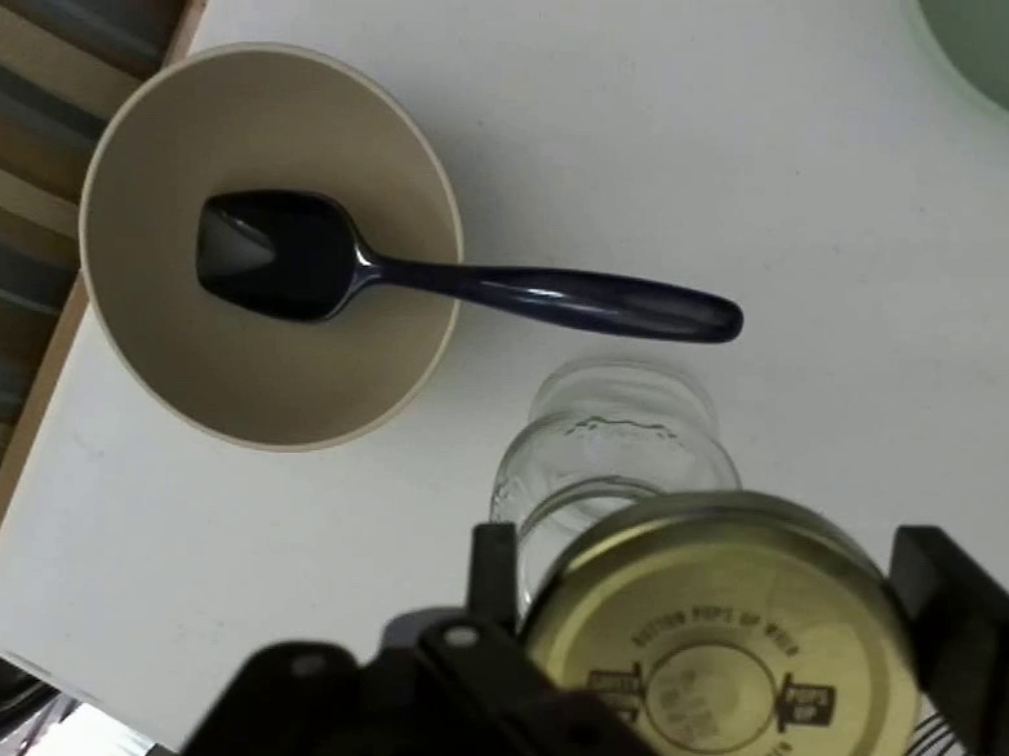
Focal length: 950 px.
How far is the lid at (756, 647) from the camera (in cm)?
15.1
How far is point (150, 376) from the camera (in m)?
0.372
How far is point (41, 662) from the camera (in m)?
0.490
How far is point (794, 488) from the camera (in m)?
0.422
